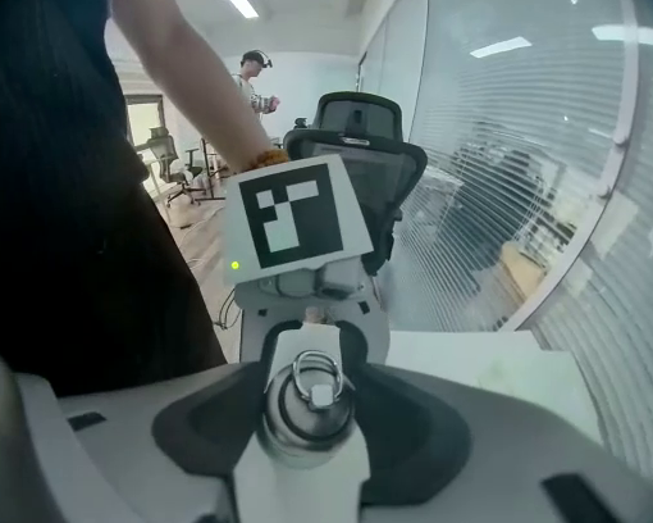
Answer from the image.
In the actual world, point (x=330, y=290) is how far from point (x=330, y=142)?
61.9 centimetres
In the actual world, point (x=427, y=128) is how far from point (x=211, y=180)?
334.6 centimetres
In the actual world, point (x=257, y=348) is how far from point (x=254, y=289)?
4.4 centimetres
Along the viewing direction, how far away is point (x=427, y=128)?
85.0 centimetres
